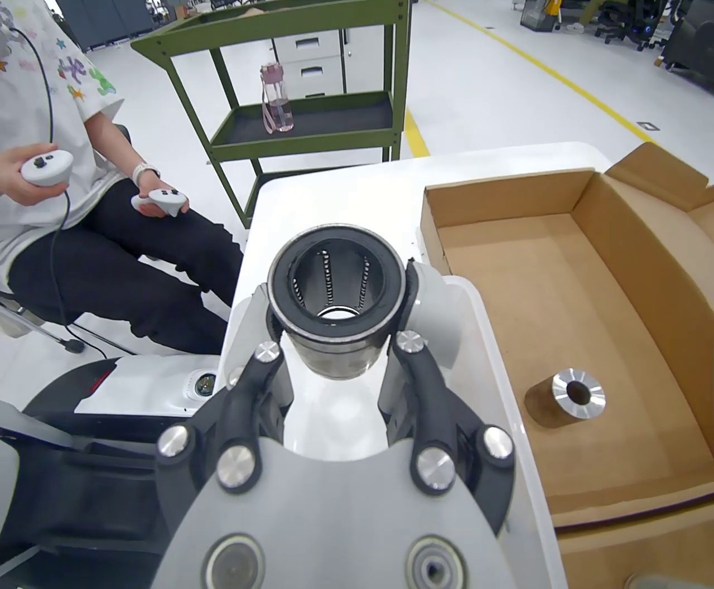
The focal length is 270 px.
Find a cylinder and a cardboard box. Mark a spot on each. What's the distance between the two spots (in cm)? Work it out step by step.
Cylinder: pixel (569, 397), depth ≈ 19.7 cm
Cardboard box: pixel (593, 273), depth ≈ 29.1 cm
Difference across the image ≈ 15.0 cm
Depth difference = 29.1 - 19.7 = 9.4 cm
Total distance = √(difference across the image² + depth difference²) = √(15.0² + 9.4²) = 17.7 cm
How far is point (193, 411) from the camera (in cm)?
49.2
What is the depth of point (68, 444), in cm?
53.2
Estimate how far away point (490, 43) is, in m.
2.48
